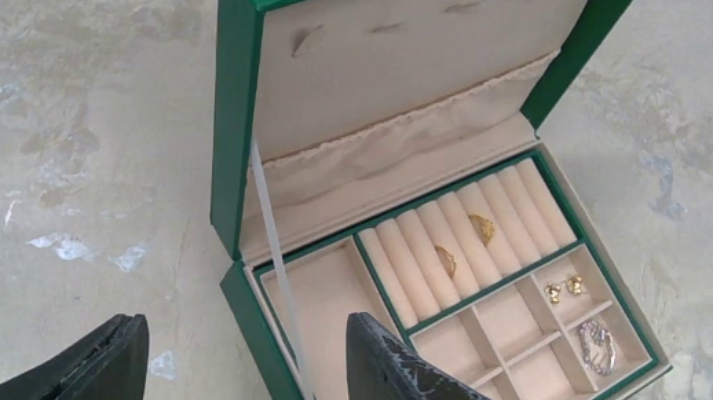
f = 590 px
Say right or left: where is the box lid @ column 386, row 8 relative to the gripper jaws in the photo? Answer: right
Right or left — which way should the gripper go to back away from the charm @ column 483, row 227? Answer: left
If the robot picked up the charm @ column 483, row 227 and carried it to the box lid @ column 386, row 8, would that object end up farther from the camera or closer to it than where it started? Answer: closer
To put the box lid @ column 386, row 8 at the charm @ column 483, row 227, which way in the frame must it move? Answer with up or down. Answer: down
